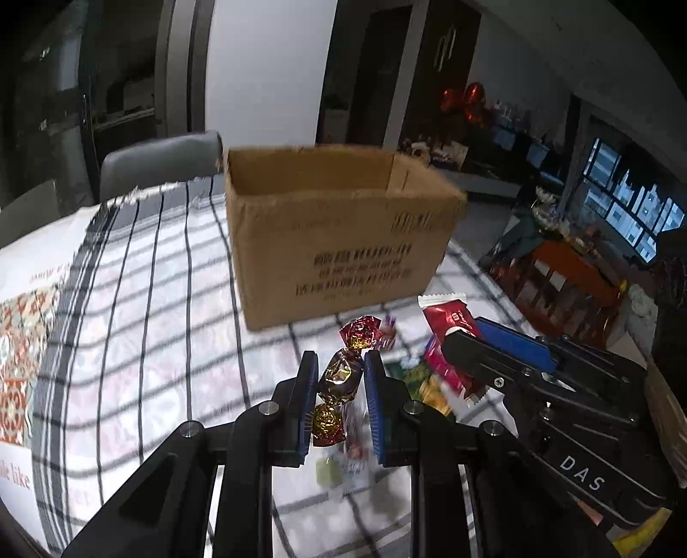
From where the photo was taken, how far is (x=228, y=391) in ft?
0.721

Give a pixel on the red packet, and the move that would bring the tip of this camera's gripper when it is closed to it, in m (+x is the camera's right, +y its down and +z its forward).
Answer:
[449, 320], offset (0.059, -0.019, 0.003)

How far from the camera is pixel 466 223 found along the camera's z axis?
2.273 m

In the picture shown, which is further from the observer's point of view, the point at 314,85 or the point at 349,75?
the point at 349,75

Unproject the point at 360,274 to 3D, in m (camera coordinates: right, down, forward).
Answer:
(0.020, -0.018, 0.264)

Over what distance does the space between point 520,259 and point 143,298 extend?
2.305 ft

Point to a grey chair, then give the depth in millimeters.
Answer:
[159,168], 503 millimeters

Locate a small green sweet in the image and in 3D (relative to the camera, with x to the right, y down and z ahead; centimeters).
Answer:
(329,470), at (-0.9, 14.3, 17.7)

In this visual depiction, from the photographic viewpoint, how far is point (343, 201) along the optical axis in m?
0.192

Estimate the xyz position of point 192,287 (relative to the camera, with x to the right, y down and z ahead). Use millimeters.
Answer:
(-190, -5, 301)

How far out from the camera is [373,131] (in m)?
2.608

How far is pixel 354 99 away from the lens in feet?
9.083

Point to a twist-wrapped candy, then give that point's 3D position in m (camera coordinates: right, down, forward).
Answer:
(341,380), at (0.001, 0.039, 0.113)

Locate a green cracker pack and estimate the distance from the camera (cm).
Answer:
[423, 382], 24.5 cm

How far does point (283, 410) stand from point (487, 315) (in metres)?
0.353

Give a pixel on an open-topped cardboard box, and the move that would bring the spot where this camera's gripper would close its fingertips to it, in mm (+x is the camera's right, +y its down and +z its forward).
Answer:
[339,241], offset (0, -78, 91)

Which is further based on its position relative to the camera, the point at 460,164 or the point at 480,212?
the point at 480,212

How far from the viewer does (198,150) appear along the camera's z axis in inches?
21.07

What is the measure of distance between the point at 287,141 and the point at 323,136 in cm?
221.0

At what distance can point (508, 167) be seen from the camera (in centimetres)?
273.1

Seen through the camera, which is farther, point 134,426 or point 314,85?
point 314,85

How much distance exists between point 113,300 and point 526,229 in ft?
2.480

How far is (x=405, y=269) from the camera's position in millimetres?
288
